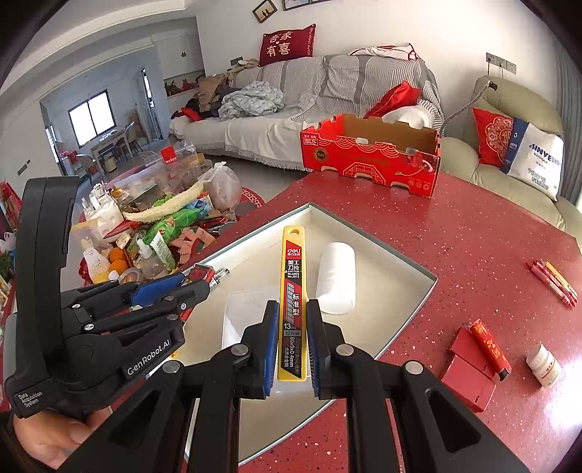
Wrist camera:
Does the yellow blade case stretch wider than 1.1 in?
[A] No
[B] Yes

A

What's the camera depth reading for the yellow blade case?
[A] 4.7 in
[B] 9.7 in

A

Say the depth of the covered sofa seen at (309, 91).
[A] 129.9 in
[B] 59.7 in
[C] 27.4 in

B

